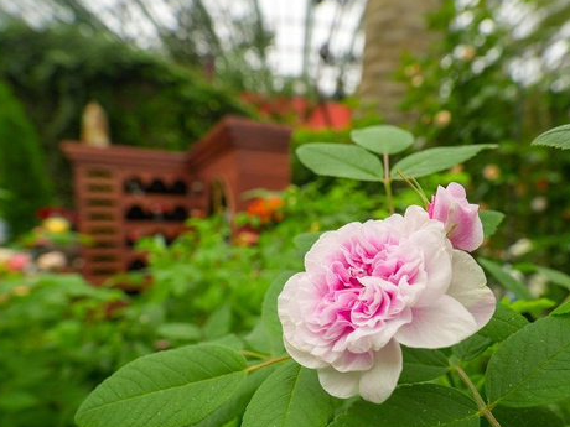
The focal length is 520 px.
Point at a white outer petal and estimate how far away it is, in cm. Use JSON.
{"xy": [291, 324], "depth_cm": 13.1}
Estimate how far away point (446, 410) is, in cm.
12.5
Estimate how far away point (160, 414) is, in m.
0.126
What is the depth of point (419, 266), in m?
0.124
